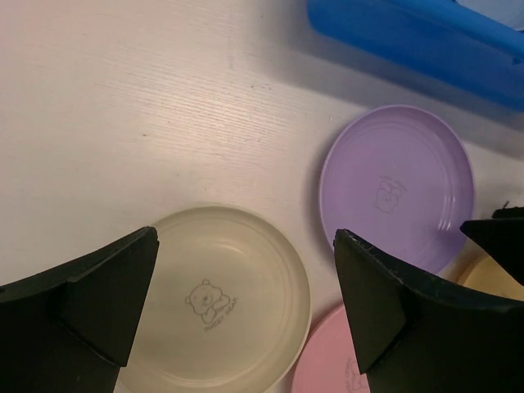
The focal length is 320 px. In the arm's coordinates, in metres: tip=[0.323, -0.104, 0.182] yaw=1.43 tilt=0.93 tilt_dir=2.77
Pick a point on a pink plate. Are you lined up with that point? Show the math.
Pink plate: pixel (326, 368)
Spot straight below the gripper: (200, 218)
Gap right in the image ≈ 0.139 m
Gap up in the image ≈ -0.166 m
Image right, in the arm's axes = (cos(yaw), sin(yaw)) = (cos(1.43), sin(1.43)) = (0.140, 0.990)
Image up, in the arm's axes = (-sin(yaw), cos(yaw)) = (-0.990, 0.140)
Move = gap right * image right + gap up * image up = 0.139 * (0.140, 0.990) + (-0.166) * (-0.990, 0.140) = (0.184, 0.114) m
Goal = tip + move = (0.323, -0.104) + (0.184, 0.114) = (0.507, 0.010) m
Length of the move = sqrt(0.184^2 + 0.114^2) = 0.216 m
Lined up (within 0.02 m)? 0.216 >= 0.02, so no
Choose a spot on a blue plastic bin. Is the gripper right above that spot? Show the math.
Blue plastic bin: pixel (440, 38)
Spot straight below the gripper: (200, 218)
Gap right in the image ≈ 0.194 m
Gap up in the image ≈ 0.158 m
Image right, in the arm's axes = (cos(yaw), sin(yaw)) = (cos(1.43), sin(1.43)) = (0.140, 0.990)
Image up, in the arm's axes = (-sin(yaw), cos(yaw)) = (-0.990, 0.140)
Move = gap right * image right + gap up * image up = 0.194 * (0.140, 0.990) + 0.158 * (-0.990, 0.140) = (-0.129, 0.214) m
Goal = tip + move = (0.323, -0.104) + (-0.129, 0.214) = (0.194, 0.110) m
Length of the move = sqrt((-0.129)^2 + 0.214^2) = 0.250 m
Lined up (within 0.02 m)? 0.250 >= 0.02, so no
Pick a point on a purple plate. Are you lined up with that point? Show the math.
Purple plate: pixel (397, 186)
Spot straight below the gripper: (200, 218)
Gap right in the image ≈ 0.226 m
Gap up in the image ≈ 0.036 m
Image right, in the arm's axes = (cos(yaw), sin(yaw)) = (cos(1.43), sin(1.43)) = (0.140, 0.990)
Image up, in the arm's axes = (-sin(yaw), cos(yaw)) = (-0.990, 0.140)
Move = gap right * image right + gap up * image up = 0.226 * (0.140, 0.990) + 0.036 * (-0.990, 0.140) = (-0.004, 0.229) m
Goal = tip + move = (0.323, -0.104) + (-0.004, 0.229) = (0.319, 0.125) m
Length of the move = sqrt((-0.004)^2 + 0.229^2) = 0.229 m
Lined up (within 0.02 m)? 0.229 >= 0.02, so no
